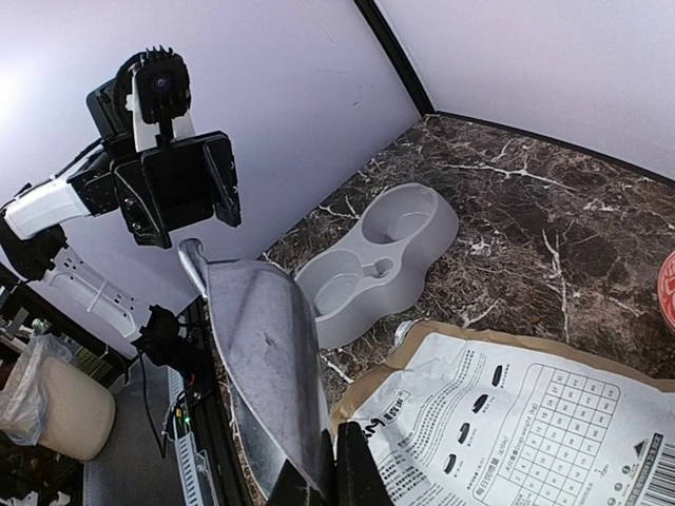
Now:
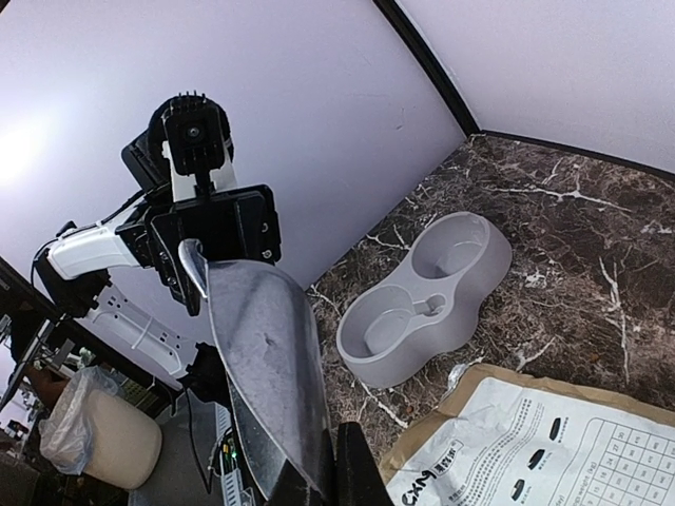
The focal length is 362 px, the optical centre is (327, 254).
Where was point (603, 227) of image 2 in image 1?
[547, 202]
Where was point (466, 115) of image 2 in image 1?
[422, 96]
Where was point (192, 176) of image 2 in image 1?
[156, 125]
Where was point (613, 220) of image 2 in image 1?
[557, 197]
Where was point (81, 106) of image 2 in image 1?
[47, 69]
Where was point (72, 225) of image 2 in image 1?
[28, 185]
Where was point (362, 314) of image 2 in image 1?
[312, 278]
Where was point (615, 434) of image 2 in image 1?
[554, 378]
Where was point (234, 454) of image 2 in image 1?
[187, 419]
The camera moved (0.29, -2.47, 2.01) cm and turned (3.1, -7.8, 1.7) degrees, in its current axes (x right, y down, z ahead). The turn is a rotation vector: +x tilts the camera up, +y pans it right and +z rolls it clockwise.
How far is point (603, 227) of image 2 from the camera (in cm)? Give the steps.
Same point in image 1: (547, 202)
Lens distortion: too large to triangulate
Depth by eye ≈ 38.5 cm
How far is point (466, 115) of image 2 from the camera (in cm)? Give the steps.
Same point in image 1: (422, 96)
Lens distortion: too large to triangulate
Depth by eye ≈ 77.0 cm
